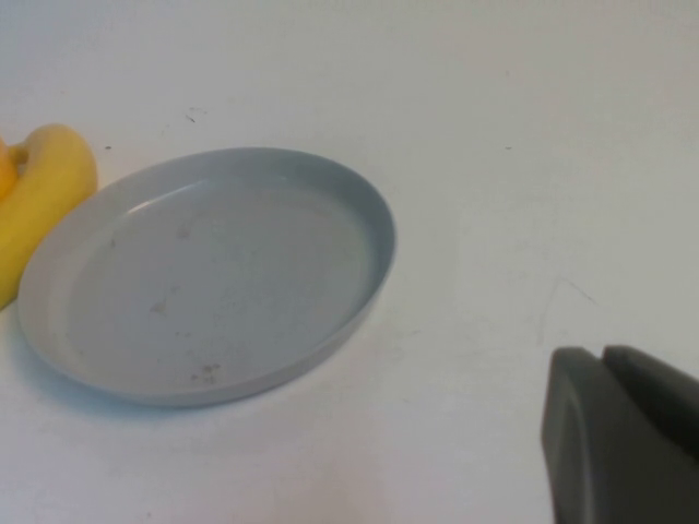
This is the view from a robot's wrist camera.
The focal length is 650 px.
Tell me which of the spot at pixel x=576, y=504 and the grey plate at x=209, y=273 is more distant from the lens.
The grey plate at x=209, y=273 is further.
How far is the spot at pixel x=221, y=366 from me, looking through this camera?
Maybe 0.295 m.
If I'm looking through this camera, how far away is the spot at pixel x=369, y=275?
About 0.328 m from the camera.
